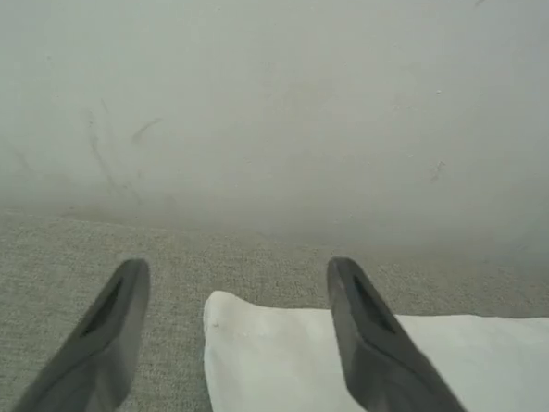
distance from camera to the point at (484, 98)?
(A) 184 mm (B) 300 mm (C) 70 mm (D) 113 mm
(B) 300 mm
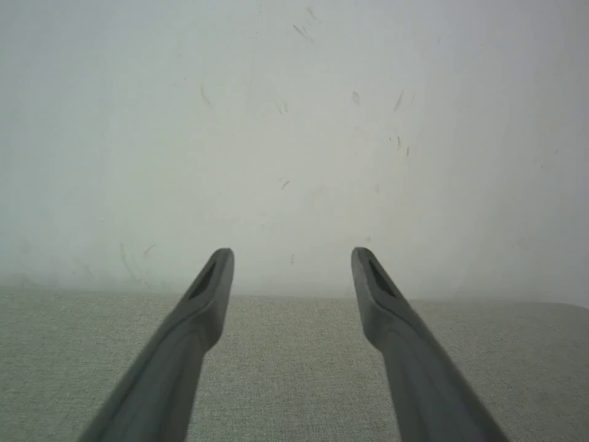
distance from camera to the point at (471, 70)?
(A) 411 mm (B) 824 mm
(A) 411 mm
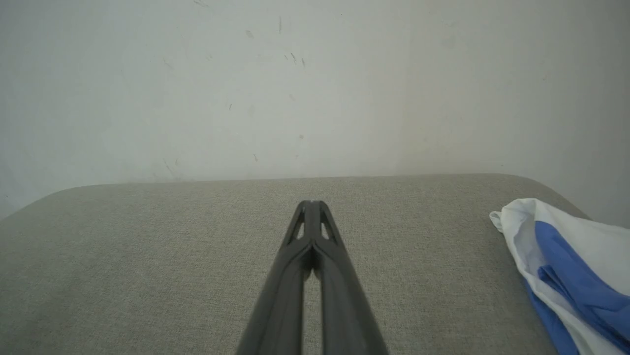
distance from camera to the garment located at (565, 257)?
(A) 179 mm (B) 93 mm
(A) 179 mm
